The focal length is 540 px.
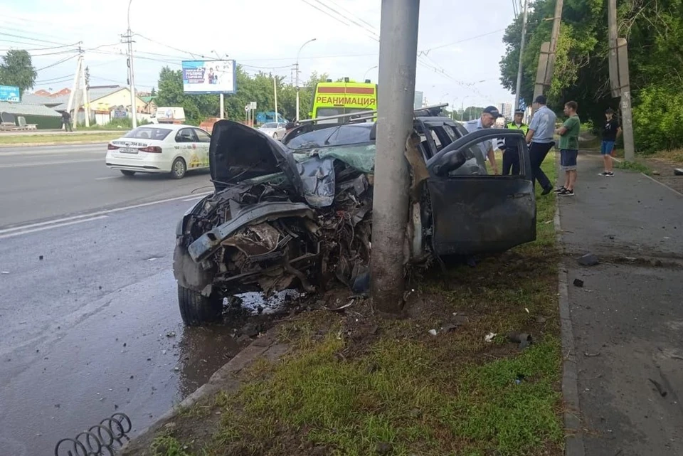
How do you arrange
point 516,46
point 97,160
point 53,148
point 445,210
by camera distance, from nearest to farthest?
1. point 445,210
2. point 97,160
3. point 53,148
4. point 516,46

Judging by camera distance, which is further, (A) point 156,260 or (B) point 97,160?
(B) point 97,160

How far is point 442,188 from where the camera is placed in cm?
479

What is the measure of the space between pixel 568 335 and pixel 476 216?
1361 millimetres

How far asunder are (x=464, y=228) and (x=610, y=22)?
14555 mm

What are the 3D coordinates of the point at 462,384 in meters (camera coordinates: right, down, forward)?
(0.76, 0.98, 3.37)

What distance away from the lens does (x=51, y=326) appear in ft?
15.5

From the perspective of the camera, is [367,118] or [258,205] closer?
[258,205]

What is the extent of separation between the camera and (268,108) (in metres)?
75.8

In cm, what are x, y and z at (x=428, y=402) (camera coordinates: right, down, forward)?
(51, 102, 316)

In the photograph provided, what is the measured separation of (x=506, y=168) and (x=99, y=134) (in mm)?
43697

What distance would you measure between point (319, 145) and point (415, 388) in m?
3.78

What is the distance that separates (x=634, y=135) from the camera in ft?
65.0

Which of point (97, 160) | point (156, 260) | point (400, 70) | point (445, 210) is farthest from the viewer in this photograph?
point (97, 160)

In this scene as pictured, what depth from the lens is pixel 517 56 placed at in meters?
41.3

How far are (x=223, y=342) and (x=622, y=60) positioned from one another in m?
15.8

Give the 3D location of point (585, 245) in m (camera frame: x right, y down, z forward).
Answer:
(3.13, 0.23, 6.89)

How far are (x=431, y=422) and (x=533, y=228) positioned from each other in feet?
10.2

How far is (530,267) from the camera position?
19.5 ft

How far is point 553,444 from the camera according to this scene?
9.20ft

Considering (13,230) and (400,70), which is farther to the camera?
(13,230)

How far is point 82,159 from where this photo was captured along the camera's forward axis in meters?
19.4

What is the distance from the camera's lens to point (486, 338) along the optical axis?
159 inches
